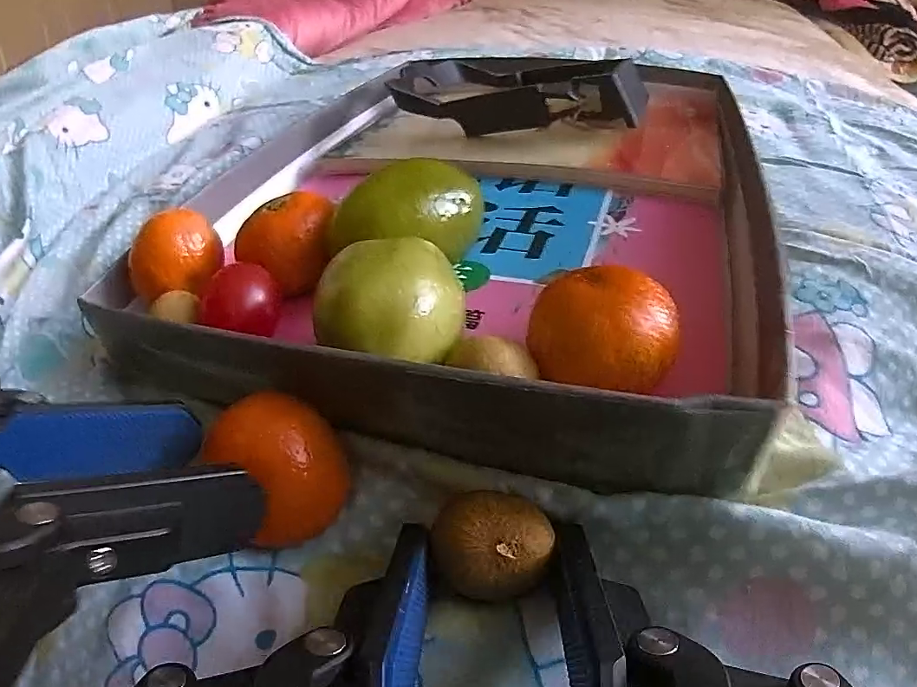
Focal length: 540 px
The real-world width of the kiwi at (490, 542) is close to 2.6 cm.
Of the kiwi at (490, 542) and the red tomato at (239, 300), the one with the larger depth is the red tomato.
